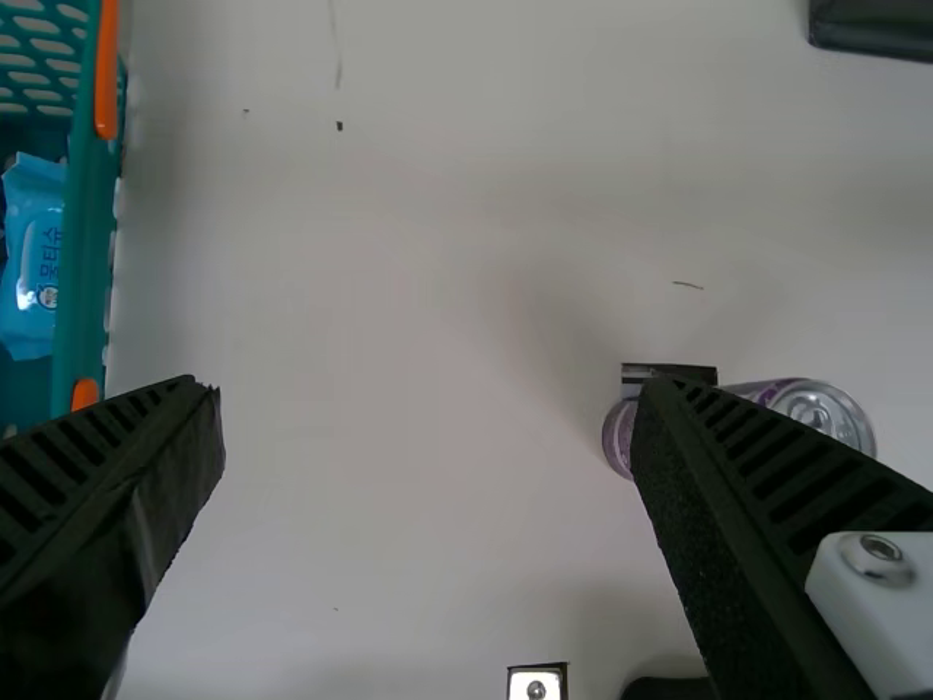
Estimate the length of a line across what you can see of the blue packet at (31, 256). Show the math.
Real size ≈ 14.9 cm
Endpoints: (29, 359), (34, 157)
Size in the image = √((34 − 29)² + (359 − 157)²) = 202 px
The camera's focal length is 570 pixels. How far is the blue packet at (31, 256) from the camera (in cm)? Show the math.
Depth = focal length × real size / size in the image = 570 × 14.9 / 202 = 42.0 cm
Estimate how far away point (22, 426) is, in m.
0.431
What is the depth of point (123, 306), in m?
0.328
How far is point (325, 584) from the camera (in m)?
0.327
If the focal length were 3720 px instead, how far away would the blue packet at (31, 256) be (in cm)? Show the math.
Depth = focal length × real size / size in the image = 3720 × 14.9 / 202 = 274.4 cm
